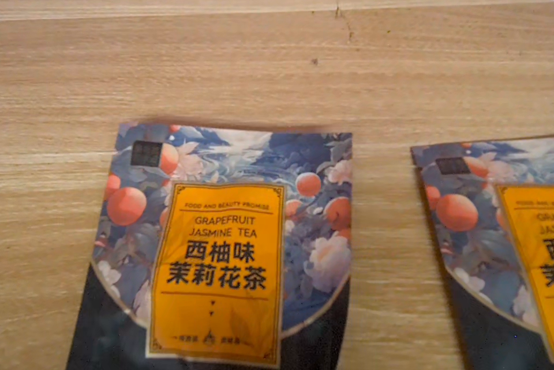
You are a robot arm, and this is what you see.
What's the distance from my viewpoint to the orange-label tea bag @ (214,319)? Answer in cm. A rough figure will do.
It's about 11 cm away.

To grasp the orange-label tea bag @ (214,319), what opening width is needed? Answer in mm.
37 mm wide.

